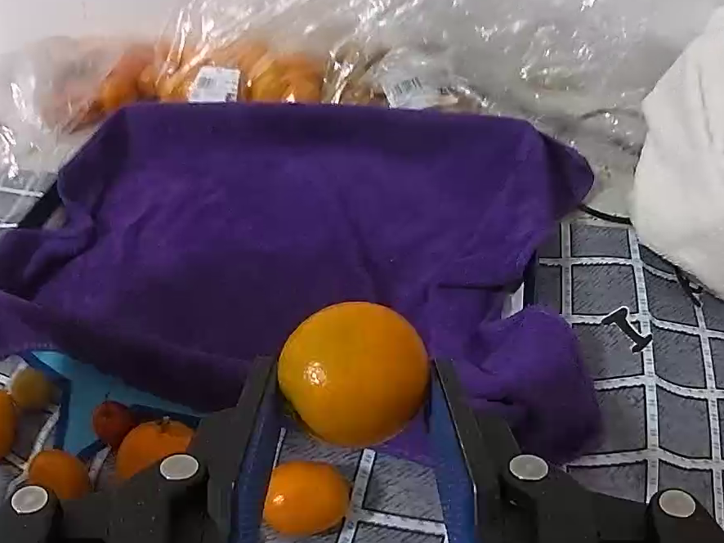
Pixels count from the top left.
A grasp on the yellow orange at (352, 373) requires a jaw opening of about 3.3 centimeters.
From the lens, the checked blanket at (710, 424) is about 18.6 centimeters away.
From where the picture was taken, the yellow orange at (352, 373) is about 10.3 centimeters away.
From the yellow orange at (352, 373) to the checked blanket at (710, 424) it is 20.0 centimeters.
